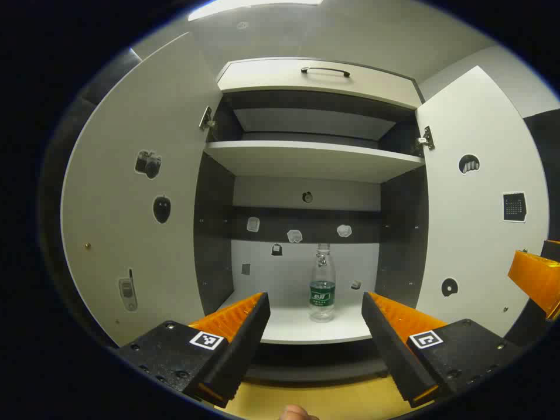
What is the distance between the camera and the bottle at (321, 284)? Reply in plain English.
The distance between the lens and the bottle at (321, 284) is 14.9 in.
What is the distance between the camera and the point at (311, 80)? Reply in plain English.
The distance between the lens and the point at (311, 80) is 12.0 in.
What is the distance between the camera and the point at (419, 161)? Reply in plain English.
The distance between the lens and the point at (419, 161) is 12.2 in.
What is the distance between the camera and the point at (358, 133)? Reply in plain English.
The distance between the lens and the point at (358, 133) is 20.6 in.
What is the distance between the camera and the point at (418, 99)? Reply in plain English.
The distance between the lens and the point at (418, 99) is 10.9 in.
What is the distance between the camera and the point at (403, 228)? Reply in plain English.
The distance between the lens and the point at (403, 228) is 15.1 in.
